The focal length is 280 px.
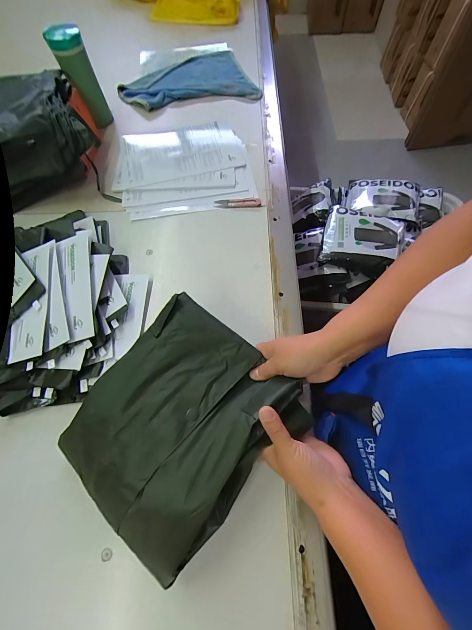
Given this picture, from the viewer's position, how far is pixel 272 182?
0.644m

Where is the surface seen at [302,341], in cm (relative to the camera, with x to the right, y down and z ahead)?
(8.0, 3.2, 33.4)

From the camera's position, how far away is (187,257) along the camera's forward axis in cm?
56.8

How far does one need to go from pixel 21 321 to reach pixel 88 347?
0.126 m

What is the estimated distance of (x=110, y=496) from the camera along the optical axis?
326mm

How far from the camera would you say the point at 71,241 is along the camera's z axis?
1.707ft

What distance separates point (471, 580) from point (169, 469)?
0.861ft

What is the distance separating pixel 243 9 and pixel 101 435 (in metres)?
1.344

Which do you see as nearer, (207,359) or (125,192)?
(207,359)

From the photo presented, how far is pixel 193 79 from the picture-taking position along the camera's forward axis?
799 mm

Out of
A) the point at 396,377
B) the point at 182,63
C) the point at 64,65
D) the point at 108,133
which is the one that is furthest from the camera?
the point at 182,63

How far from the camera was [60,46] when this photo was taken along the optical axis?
59.3 cm

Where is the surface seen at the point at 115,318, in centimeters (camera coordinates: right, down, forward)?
(-20.8, 0.7, 48.3)

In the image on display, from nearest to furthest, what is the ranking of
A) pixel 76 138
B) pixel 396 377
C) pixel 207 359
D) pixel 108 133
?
pixel 396 377 < pixel 207 359 < pixel 76 138 < pixel 108 133

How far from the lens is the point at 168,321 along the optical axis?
37.3 cm

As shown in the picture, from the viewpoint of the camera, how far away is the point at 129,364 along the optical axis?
36.7cm

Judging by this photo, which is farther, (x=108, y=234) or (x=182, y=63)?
(x=182, y=63)

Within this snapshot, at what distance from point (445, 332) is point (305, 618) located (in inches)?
15.12

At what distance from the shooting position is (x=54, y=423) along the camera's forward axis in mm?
444

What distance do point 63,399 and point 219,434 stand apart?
291 mm

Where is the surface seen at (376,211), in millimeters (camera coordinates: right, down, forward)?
(536, -395, 1060)

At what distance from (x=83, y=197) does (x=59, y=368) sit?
1.348ft

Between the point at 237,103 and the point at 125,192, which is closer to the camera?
the point at 125,192
